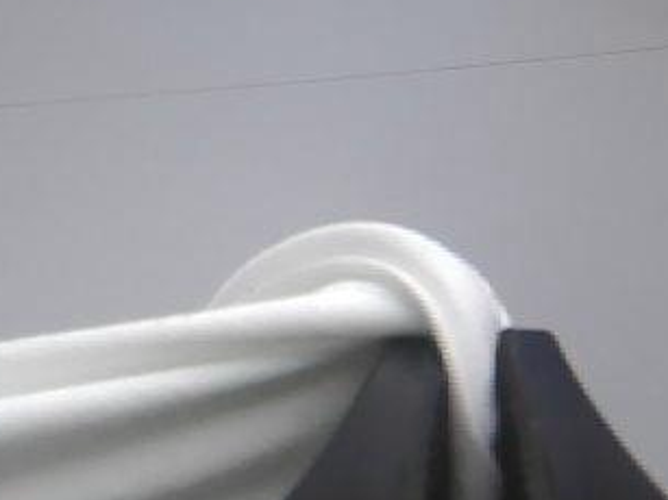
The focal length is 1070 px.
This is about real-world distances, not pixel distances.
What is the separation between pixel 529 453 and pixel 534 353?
0.062ft

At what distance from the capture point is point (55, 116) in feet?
3.684

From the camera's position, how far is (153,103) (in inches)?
45.78

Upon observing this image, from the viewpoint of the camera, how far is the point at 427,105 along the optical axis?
1.209 metres

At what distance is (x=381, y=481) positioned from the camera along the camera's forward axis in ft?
0.292

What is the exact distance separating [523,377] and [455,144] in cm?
105.4

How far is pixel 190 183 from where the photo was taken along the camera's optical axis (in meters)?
1.051

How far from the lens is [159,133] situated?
3.658ft

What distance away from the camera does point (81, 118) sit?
3.701ft

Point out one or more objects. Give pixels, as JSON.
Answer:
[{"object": "T-shirt", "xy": [83, 457]}]

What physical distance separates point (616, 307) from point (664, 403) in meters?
0.117

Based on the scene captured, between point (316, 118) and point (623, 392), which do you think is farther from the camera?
point (316, 118)

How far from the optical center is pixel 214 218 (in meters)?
1.012

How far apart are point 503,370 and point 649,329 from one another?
850mm

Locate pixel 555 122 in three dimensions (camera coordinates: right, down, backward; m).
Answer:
(0.252, -0.143, -1.199)

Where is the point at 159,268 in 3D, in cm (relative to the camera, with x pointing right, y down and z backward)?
(-14.7, 1.4, -95.1)
